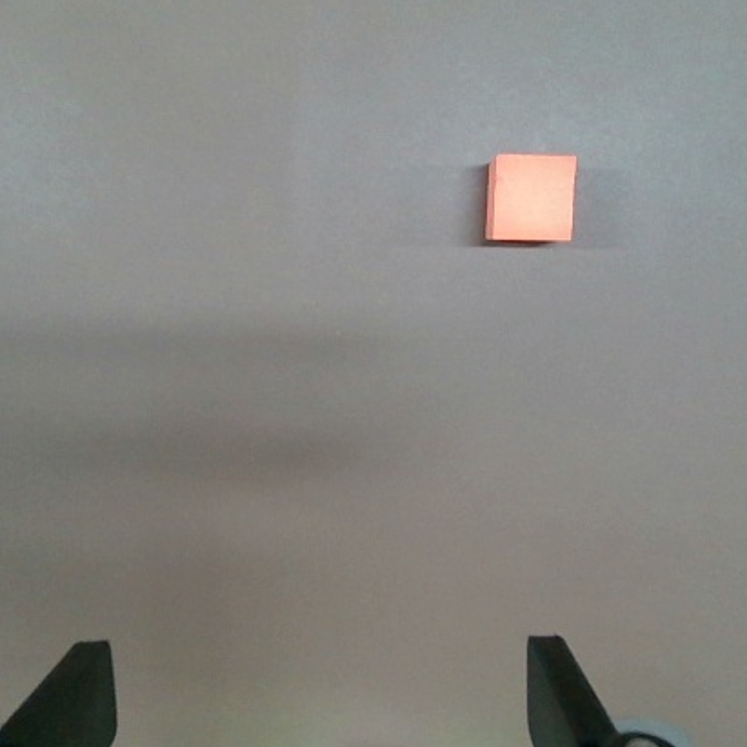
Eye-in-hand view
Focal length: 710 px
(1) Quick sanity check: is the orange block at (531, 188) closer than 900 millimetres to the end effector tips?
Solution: yes
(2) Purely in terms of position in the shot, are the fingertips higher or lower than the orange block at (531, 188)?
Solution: lower
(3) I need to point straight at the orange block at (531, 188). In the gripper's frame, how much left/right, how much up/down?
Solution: 139 millimetres to the right / 170 millimetres up
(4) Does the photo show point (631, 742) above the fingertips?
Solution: no
